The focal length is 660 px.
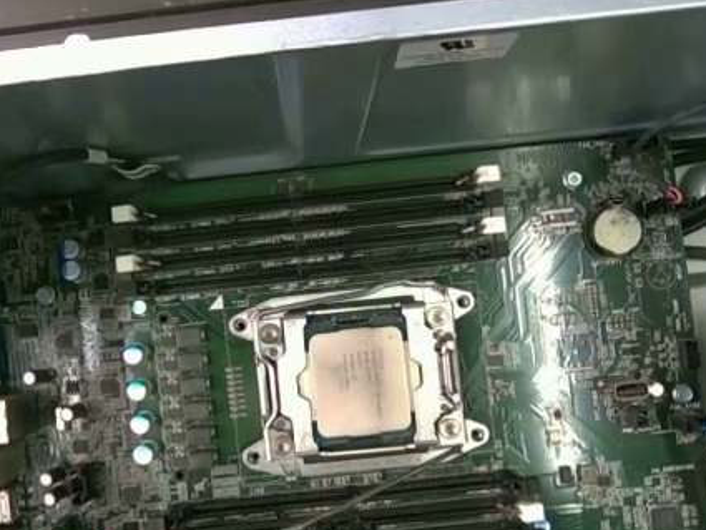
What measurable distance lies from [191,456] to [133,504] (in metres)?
0.035

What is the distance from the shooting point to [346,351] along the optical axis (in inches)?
10.64

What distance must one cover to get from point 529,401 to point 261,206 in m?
0.140

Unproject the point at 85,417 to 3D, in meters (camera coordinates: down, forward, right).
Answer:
(0.065, 0.269, -0.114)

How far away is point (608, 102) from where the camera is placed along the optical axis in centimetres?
23.9

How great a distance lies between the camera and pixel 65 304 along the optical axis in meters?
0.273

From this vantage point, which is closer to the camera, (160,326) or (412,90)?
(412,90)

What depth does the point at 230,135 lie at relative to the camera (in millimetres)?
222

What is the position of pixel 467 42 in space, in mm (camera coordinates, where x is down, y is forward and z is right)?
(-56, 172, 29)

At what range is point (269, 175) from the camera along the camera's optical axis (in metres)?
0.282

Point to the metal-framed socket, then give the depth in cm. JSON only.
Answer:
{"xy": [254, 334], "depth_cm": 27.3}

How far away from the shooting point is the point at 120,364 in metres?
0.272

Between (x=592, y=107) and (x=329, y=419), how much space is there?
154mm

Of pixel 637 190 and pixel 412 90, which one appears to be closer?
pixel 412 90

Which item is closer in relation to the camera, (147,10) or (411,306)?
(147,10)

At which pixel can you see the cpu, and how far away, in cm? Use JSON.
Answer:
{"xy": [357, 376], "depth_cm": 27.0}

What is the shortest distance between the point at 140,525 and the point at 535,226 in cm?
21.1

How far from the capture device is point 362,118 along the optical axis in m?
0.224

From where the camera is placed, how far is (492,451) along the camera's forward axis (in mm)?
279
